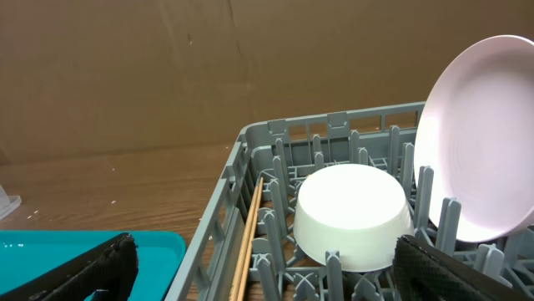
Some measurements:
A grasp on the white bowl at (353, 218) requires a jaw opening of about 102 millimetres.
